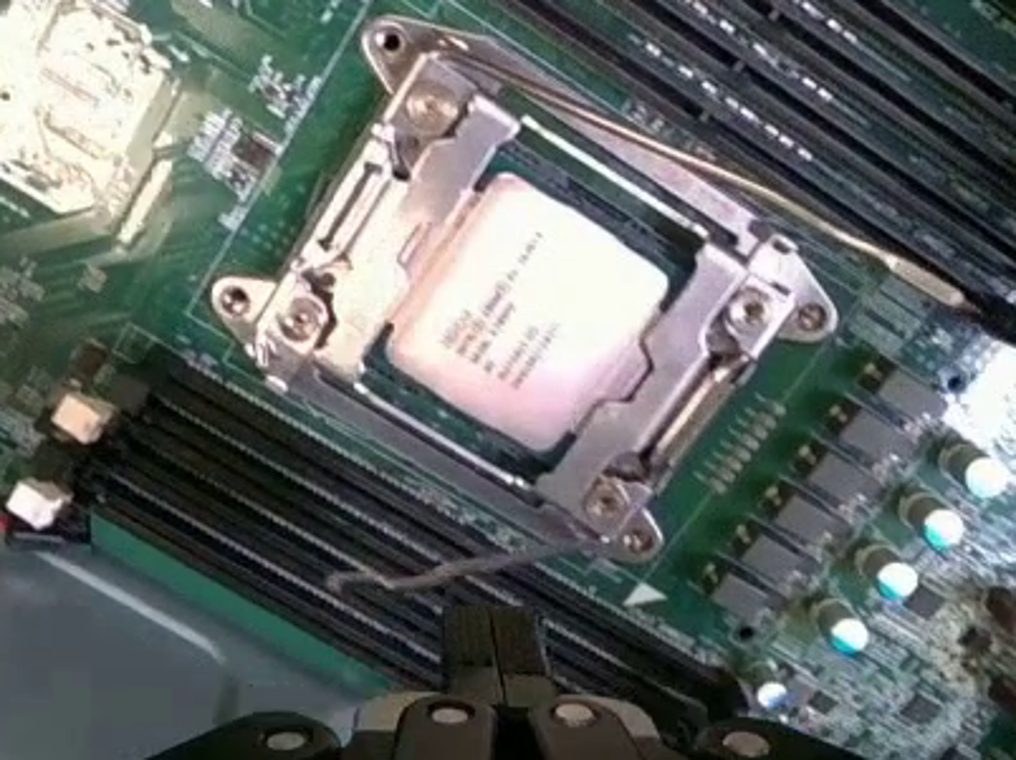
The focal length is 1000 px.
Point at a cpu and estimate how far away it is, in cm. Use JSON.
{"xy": [524, 309], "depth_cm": 18.1}
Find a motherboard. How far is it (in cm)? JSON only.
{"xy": [251, 97], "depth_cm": 18.0}
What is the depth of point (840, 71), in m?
0.171
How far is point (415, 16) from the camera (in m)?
0.175
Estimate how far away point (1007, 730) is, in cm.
21.3
